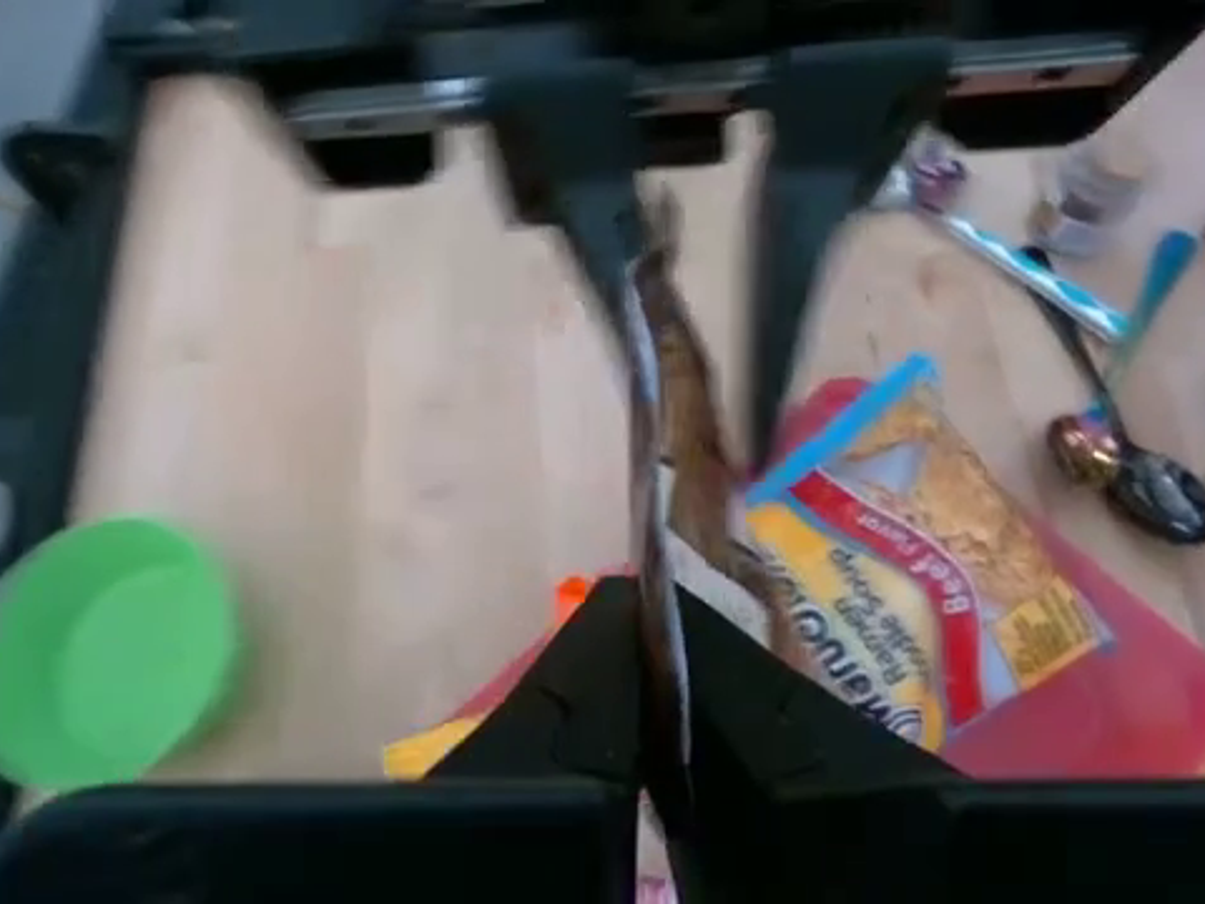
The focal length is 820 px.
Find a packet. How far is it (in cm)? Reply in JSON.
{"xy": [942, 618], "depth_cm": 29.8}
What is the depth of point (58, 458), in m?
0.428
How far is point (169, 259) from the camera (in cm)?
48.5
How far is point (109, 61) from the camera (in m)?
0.528
